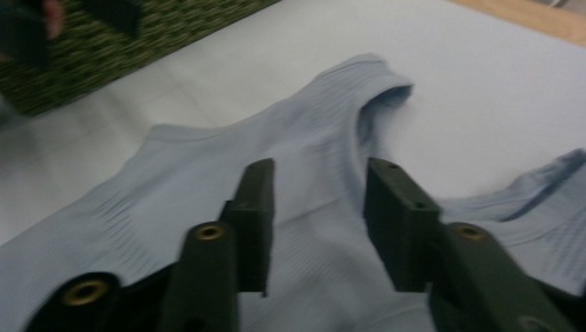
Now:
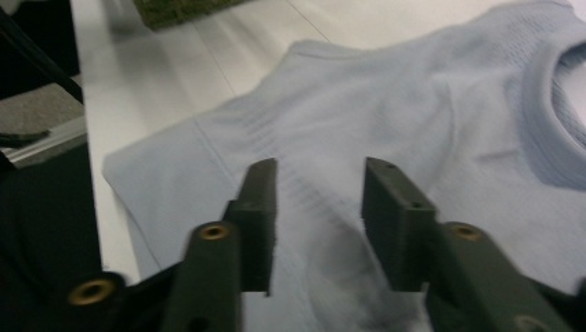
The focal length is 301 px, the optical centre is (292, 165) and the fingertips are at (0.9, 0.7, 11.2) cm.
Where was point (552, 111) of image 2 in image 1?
[356, 164]
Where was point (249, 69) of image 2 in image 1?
[121, 149]
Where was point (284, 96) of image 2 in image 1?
[139, 183]
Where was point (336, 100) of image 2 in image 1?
[189, 180]
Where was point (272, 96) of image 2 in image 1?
[128, 185]
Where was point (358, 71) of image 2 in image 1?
[208, 150]
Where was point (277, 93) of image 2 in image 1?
[132, 181]
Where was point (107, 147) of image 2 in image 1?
out of view
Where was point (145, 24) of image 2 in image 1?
[17, 113]
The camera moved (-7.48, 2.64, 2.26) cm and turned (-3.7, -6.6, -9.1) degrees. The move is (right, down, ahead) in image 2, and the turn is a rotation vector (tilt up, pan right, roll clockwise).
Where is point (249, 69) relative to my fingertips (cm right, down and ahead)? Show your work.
Same point in image 1: (121, 149)
Lens distortion: small
Corrected for the turn = (121, 149) rotated by (3.7, 6.6, 9.1) degrees = (169, 108)
Parallax in x = 169 - 249 = -80 px
Pixels from centre = 169 - 292 = -123 px
Depth = (focal length · move right - pixels from centre · move ahead) / parallax = (301 · (-7.48) - (-123) · 2.26) / (-80) = (-2251.48 - (-277.98)) / (-80) = -1973.5 / (-80) = 24.7 cm
Right of the camera = (x - centre x) · depth / focal length = (249 - 292) · 24.7 / 301 = -3.5 cm
Down from the camera = (y - centre y) · depth / focal length = (69 - 165) · 24.7 / 301 = -7.9 cm
From the fingertips = (right, down, depth) - fingertips = (-3.5, -7.9, 24.7) - (0.9, 0.7, 11.2) = (-4.4, -8.6, 13.5) cm
Between the fingers? no
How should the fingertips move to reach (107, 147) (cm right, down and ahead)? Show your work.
Same point in image 1: out of view, so can't triangulate
Depth by eye ≈ 20.9 cm
Right of the camera ≈ -13.0 cm
Down from the camera ≈ -1.3 cm
From the fingertips = (right, down, depth) - fingertips = (-13.0, -1.3, 20.9) - (0.9, 0.7, 11.2) = (-13.9, -2.0, 9.7) cm
Between the fingers? no
